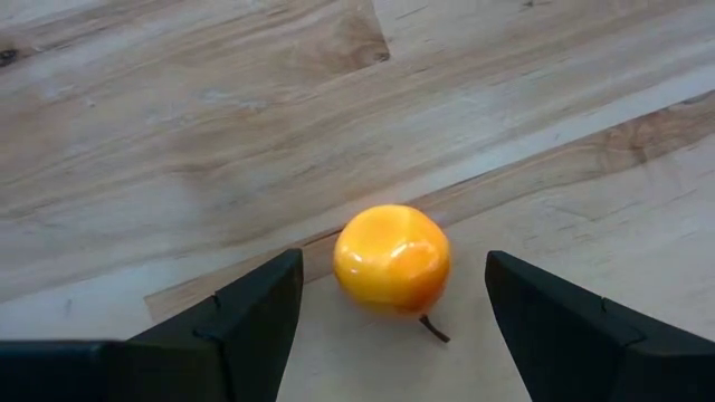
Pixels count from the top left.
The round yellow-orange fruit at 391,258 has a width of 3.0 cm.
